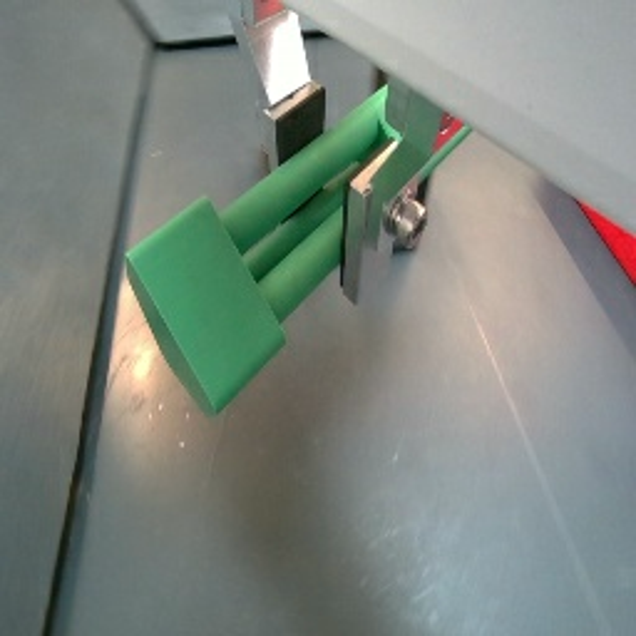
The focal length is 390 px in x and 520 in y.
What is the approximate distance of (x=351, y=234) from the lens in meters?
0.130

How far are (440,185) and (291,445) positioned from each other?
0.718 feet

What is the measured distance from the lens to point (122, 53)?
15.83 inches

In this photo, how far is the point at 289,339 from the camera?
0.837 feet

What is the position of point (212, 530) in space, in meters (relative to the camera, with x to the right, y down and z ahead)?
(-0.050, 0.081, 0.197)

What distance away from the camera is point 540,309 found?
267 millimetres

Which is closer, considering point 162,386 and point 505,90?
point 505,90

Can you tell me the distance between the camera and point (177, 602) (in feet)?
0.595

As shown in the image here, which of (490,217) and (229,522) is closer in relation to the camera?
(229,522)

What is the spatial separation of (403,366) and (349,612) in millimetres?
111

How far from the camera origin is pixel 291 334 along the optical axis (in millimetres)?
257

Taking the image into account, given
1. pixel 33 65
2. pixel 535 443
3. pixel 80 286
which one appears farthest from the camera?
pixel 33 65

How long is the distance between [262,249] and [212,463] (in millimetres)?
115

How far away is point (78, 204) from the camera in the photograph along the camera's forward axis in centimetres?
27.6

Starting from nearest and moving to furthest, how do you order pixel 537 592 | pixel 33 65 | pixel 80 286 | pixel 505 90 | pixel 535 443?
1. pixel 505 90
2. pixel 537 592
3. pixel 535 443
4. pixel 80 286
5. pixel 33 65

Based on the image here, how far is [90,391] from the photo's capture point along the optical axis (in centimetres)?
23.3

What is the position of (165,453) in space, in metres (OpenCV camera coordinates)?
(-0.082, 0.057, 0.217)

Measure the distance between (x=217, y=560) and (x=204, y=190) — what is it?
226mm

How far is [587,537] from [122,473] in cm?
24.5

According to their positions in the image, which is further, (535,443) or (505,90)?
(535,443)

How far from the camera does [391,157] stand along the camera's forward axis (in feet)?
0.393

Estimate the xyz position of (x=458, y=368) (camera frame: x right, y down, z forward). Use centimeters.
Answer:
(9.3, 2.4, 24.4)

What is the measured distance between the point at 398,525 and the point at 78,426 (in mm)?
178
